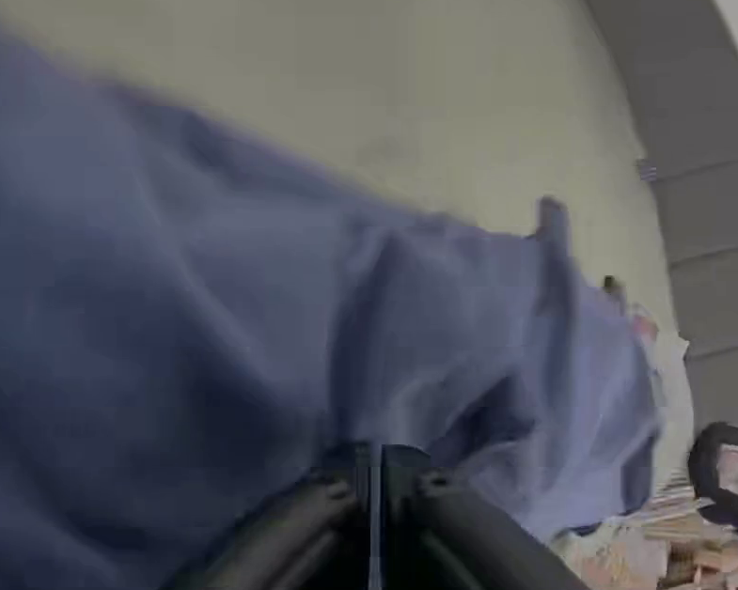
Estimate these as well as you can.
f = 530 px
Camera-to-pixel (530, 190) range?
[A] 356 mm
[B] 223 mm
A

Say the depth of pixel (690, 353).
[A] 1733 mm
[B] 791 mm
B

Less than 1000 mm from the camera: is that where pixel (699, 232) is?
[A] Yes
[B] No
A

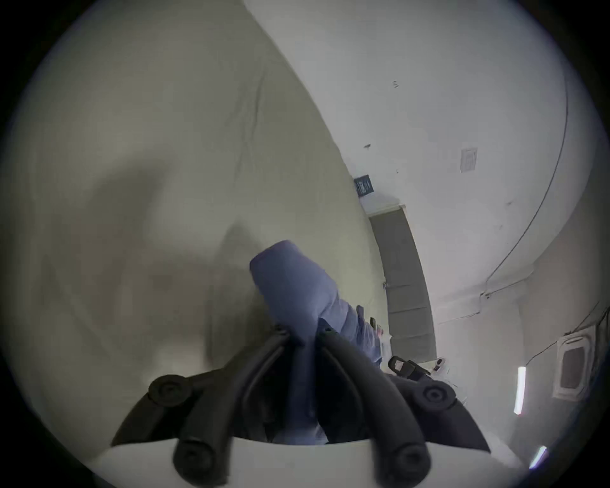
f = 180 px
Camera-to-pixel (350, 102) range?
[A] 760 mm
[B] 363 mm
A

Say the depth of pixel (423, 374).
[A] 263 mm
[B] 440 mm
A

Less than 50 mm from the camera: is that where pixel (152, 250) is?
[A] No
[B] Yes
A

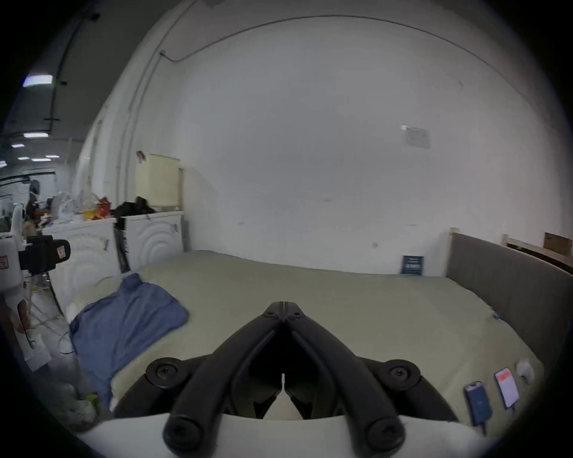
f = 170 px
Camera-to-pixel (193, 206) range?
[A] 893 mm
[B] 2287 mm
[C] 1429 mm
C

Say the depth of pixel (309, 107).
[A] 1037 mm
[B] 336 mm
[C] 590 mm
[D] 191 mm
A

Less than 700 mm from the camera: is that where pixel (238, 206) is?
[A] Yes
[B] No
B

